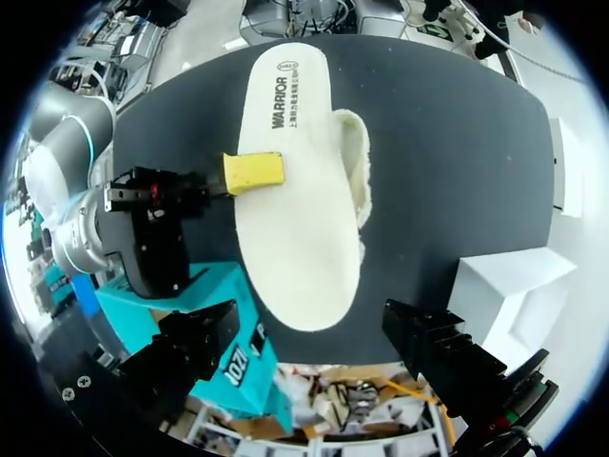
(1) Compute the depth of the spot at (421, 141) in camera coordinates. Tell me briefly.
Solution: Approximately 25.3 centimeters.
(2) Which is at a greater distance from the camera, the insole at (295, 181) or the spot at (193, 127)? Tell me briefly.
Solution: Looks like the spot at (193, 127).
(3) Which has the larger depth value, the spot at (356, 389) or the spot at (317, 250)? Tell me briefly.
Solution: It would be the spot at (356, 389).
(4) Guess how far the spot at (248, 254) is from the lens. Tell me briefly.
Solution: About 13.9 centimeters from the camera.
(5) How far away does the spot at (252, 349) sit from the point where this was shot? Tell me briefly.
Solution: I'd estimate 31.7 centimeters.
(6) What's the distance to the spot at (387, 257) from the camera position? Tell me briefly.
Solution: Roughly 31.4 centimeters from the viewpoint.
